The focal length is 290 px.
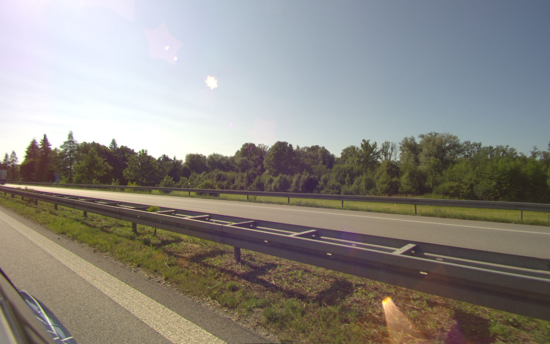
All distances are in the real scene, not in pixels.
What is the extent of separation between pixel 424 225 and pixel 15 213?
644 inches

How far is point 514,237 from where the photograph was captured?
7.77 m

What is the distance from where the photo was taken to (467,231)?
864 cm

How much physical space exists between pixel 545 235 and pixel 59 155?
80465 mm

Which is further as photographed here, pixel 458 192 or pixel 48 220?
pixel 458 192

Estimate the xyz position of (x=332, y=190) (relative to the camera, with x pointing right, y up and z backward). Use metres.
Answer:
(11.19, -3.40, -51.82)

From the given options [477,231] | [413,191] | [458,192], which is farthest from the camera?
[413,191]

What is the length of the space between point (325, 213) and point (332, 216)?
4.24 ft

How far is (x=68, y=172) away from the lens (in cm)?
6476

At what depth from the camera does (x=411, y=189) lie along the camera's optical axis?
4122 centimetres

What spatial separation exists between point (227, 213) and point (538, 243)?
1044cm

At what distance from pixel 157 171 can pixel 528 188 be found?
155 ft

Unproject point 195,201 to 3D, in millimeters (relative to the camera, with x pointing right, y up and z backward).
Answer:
(-5642, -2190, -21365)

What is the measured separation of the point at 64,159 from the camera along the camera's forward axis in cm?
6373

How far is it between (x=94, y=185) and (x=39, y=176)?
4071 centimetres

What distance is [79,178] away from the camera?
181 ft

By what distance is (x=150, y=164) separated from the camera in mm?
44006

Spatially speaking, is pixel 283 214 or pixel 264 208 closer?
pixel 283 214

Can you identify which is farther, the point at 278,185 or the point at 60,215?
the point at 278,185

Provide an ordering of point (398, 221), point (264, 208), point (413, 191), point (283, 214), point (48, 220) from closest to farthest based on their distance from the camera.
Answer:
point (48, 220), point (398, 221), point (283, 214), point (264, 208), point (413, 191)

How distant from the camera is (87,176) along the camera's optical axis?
172 feet

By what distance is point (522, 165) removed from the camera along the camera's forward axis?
33.1 meters

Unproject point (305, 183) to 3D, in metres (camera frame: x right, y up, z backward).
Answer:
(6.69, -2.29, -55.50)
